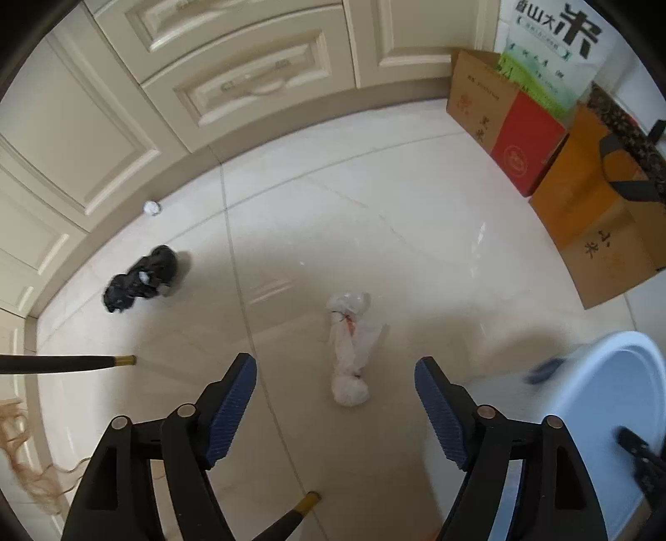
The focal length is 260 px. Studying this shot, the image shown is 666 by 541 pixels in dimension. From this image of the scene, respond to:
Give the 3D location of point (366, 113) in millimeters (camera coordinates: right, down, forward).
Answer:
(76, -355, 475)

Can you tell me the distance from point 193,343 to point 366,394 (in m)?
0.282

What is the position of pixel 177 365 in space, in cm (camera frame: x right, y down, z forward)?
(-26.1, 14.6, 36.9)

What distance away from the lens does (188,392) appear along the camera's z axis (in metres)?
0.350

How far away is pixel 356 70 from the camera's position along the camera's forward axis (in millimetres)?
384

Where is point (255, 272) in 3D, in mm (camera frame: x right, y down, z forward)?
(-119, -11, 396)

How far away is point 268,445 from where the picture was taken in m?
0.304

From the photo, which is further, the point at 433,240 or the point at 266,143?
the point at 266,143

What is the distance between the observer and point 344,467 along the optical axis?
0.911 ft

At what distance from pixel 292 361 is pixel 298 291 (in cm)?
9.8

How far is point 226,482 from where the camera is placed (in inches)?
11.36

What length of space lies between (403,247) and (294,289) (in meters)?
0.167

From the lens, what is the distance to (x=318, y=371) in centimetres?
33.0

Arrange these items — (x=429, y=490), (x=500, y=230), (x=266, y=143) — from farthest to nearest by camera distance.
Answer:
(x=266, y=143)
(x=500, y=230)
(x=429, y=490)

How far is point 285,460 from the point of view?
294mm

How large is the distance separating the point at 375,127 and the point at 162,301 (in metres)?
0.534

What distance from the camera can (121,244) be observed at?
49.7 cm

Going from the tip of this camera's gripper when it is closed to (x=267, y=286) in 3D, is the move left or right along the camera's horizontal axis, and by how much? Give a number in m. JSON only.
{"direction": "left", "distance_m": 0.096}

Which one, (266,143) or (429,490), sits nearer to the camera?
(429,490)

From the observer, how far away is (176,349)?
0.379 meters

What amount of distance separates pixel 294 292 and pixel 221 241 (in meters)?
0.174

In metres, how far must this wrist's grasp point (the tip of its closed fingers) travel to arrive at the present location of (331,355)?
0.214

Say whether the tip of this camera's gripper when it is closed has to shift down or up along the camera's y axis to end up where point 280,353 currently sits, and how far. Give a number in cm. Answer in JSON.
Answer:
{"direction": "down", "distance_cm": 6.8}

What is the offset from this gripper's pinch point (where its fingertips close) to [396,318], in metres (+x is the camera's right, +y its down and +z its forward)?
(0.087, 0.018, 0.204)

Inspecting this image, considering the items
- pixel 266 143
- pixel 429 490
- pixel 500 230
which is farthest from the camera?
pixel 266 143

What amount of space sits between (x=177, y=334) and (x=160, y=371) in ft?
0.259
